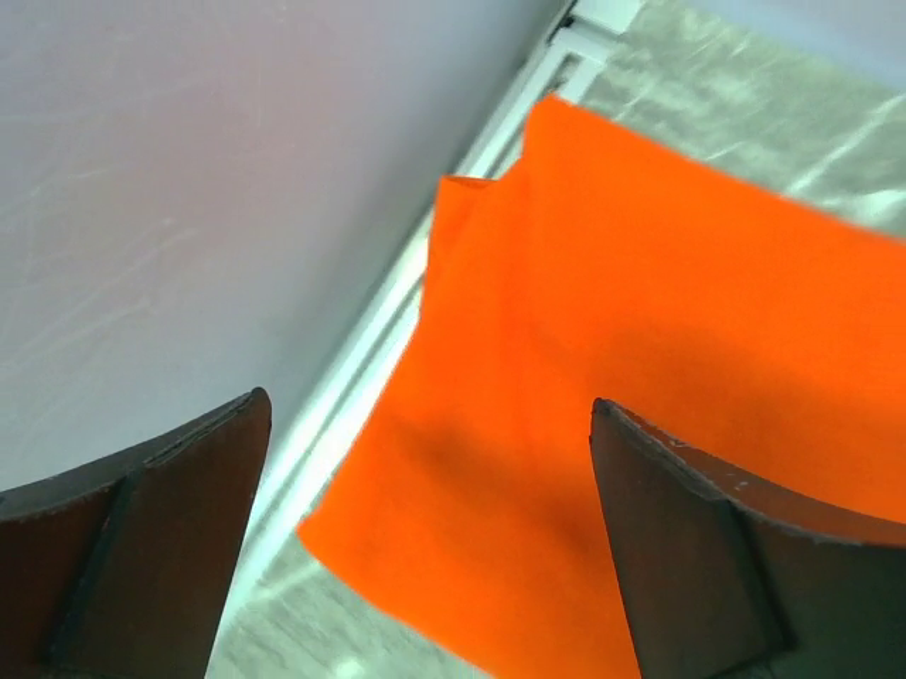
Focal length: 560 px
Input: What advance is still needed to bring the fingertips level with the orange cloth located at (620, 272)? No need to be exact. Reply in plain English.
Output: For the fingertips to be even with the orange cloth located at (620, 272), the arm must advance 0.09 m.
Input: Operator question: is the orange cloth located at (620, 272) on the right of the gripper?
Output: yep
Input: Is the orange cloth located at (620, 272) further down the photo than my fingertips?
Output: Nope.
